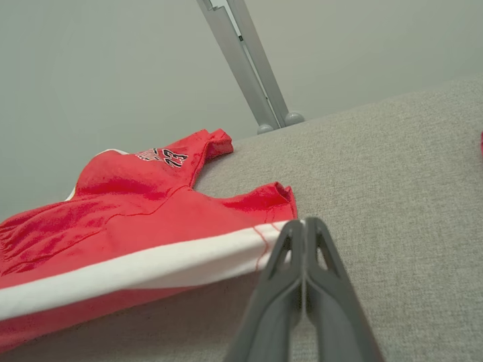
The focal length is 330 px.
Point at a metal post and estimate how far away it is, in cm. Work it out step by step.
Pixel: (240, 43)
Endpoints: (221, 51), (257, 33)
Apparent size = √((257 − 221)² + (51 − 33)²) = 40 px
True size ≈ 7.6 cm
Distance = focal length × true size ÷ apparent size = 330 × 7.6 ÷ 40 = 62.7 cm
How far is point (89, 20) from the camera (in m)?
0.607
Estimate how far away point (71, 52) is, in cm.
65.0
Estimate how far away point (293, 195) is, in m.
0.250
